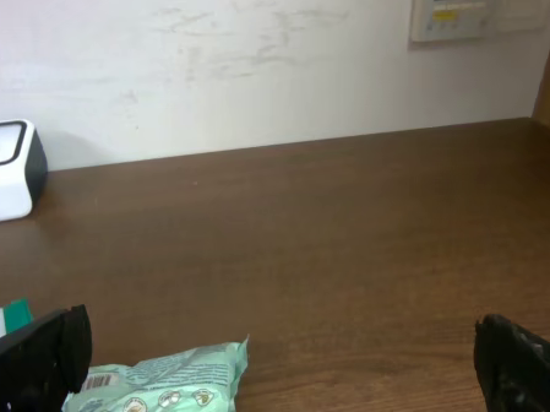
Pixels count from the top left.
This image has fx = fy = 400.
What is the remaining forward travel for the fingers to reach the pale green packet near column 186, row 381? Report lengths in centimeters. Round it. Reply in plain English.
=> Ignoring sideways offset, the pale green packet near column 186, row 381 is ahead of the fingertips along the gripper's axis by 9 cm.
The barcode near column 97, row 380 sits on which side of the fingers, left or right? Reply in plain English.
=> The barcode near column 97, row 380 is positioned to the gripper's left.
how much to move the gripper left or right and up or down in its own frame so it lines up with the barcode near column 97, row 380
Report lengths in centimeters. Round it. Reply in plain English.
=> The in-plane displacement from the gripper axis to the barcode near column 97, row 380 amounts to 11 cm to the left and 14 cm down.
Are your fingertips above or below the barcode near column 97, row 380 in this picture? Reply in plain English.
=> The fingertips appear above the barcode near column 97, row 380 in the picture.
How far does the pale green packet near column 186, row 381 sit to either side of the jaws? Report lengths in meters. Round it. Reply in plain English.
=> With respect to the gripper tips, the lateral displacement of the pale green packet near column 186, row 381 is 0.05 m to the left.
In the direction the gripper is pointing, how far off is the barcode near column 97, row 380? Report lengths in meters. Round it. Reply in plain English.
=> Along where the gripper points, the separation between its tips and the barcode near column 97, row 380 is 0.10 m.
